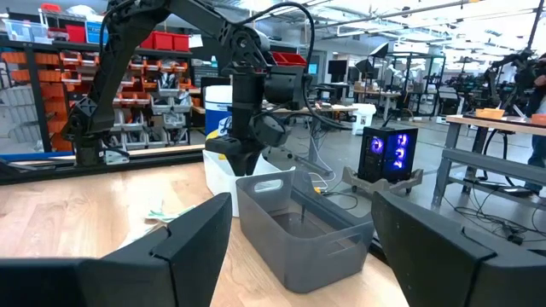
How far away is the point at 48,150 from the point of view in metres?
2.351

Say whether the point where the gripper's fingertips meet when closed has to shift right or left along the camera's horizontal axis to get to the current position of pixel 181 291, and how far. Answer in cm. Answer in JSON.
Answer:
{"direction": "left", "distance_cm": 3.2}

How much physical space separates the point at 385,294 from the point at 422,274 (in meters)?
0.303

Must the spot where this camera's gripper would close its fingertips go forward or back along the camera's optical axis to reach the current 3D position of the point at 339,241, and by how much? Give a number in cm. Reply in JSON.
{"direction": "forward", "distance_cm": 21.8}

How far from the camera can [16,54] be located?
2189mm

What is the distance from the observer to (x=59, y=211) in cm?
47.7

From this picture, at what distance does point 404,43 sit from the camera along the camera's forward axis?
4972mm

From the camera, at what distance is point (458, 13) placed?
15.084ft

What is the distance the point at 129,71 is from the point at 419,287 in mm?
2418

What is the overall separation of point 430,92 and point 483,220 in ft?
10.250

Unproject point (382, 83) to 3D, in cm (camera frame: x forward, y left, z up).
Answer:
(455.3, -181.3, 121.1)

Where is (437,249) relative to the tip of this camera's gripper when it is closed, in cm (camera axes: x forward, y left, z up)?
(-4.1, -3.1, -0.5)

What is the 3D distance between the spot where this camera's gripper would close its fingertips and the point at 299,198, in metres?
0.392

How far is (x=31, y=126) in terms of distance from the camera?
7.593 ft

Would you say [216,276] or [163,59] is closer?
[216,276]

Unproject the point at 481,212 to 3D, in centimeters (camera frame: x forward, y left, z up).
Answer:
(227.1, -174.1, -48.0)

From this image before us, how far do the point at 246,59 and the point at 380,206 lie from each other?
41.4cm

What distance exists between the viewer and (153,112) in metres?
2.194

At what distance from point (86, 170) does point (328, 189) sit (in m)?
2.202

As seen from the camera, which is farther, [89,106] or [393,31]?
[393,31]

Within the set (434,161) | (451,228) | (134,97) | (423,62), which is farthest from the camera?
(423,62)

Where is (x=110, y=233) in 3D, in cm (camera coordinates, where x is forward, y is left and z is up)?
(42.0, 25.4, -12.0)

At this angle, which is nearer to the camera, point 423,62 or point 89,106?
point 89,106

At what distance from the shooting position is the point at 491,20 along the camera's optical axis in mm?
4523

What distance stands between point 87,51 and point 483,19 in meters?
5.699

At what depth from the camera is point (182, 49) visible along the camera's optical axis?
2.187 meters

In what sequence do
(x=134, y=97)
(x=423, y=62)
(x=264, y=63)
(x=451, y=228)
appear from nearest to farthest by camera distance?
1. (x=451, y=228)
2. (x=264, y=63)
3. (x=134, y=97)
4. (x=423, y=62)
